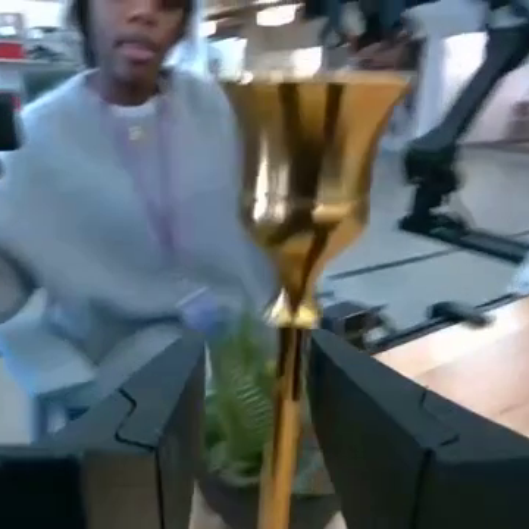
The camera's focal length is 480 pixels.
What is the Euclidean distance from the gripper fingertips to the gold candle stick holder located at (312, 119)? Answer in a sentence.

The distance separating the gold candle stick holder located at (312, 119) from the fingertips is 5.2 centimeters.

